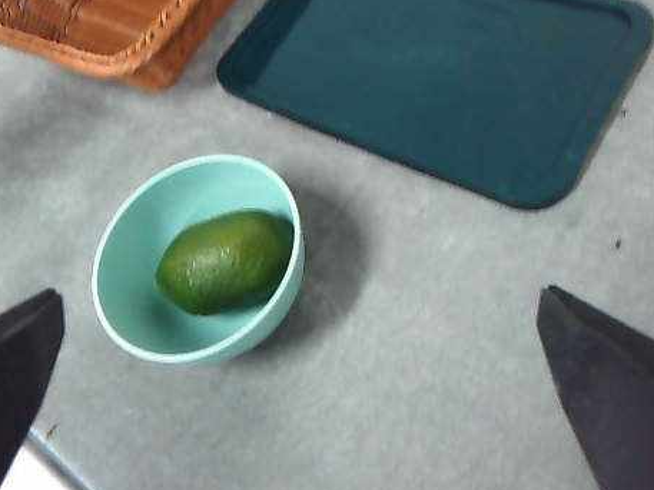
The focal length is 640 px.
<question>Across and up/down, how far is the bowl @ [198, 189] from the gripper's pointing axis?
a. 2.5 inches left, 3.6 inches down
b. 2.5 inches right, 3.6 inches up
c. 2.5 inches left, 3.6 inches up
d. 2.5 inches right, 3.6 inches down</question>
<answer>a</answer>
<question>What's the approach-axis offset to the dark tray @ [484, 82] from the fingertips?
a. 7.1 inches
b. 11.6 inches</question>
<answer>b</answer>
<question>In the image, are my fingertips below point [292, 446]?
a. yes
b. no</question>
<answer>b</answer>
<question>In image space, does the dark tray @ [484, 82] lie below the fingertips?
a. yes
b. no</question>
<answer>b</answer>
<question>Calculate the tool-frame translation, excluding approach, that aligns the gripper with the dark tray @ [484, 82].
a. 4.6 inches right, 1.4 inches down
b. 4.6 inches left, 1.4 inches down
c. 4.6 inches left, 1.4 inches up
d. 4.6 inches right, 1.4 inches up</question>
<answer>a</answer>
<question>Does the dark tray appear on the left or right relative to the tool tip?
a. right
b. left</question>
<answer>a</answer>
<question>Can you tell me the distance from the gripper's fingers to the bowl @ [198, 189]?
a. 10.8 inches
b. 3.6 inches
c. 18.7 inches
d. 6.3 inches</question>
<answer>a</answer>
